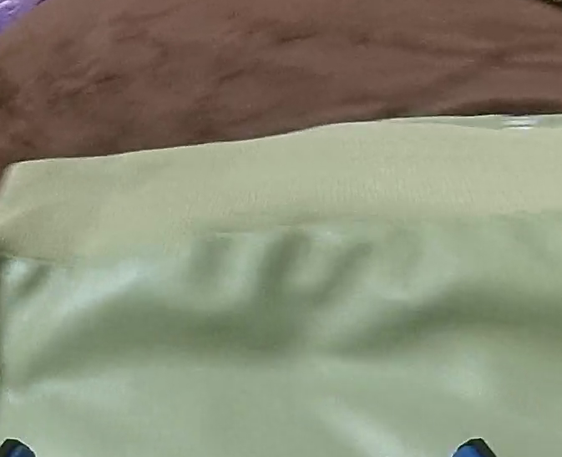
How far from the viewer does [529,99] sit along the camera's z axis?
0.269 metres

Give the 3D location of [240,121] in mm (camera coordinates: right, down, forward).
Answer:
(-19, -53, 251)

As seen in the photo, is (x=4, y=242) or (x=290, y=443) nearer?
(x=290, y=443)

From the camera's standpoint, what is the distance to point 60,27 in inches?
12.63

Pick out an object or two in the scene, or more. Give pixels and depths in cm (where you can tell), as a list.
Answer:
- ribbed knit hem band (318,200)
- wide brown plush blanket (201,58): 28.7 cm

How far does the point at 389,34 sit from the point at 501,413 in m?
0.253

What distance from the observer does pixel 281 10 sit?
323mm

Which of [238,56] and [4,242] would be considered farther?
[238,56]

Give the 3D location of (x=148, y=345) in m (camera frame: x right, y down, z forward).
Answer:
(-0.039, 0.034, 0.144)

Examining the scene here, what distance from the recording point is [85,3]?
34.1cm

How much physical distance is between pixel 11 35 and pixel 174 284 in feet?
0.957

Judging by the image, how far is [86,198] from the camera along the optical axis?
7.16 inches

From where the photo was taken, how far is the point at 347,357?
136mm

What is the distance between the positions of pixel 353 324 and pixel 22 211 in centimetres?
12.8

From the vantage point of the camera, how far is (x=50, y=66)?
29.0 cm

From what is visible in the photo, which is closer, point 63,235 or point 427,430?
point 427,430

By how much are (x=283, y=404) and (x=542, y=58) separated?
0.961 feet

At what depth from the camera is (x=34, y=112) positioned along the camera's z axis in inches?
10.17
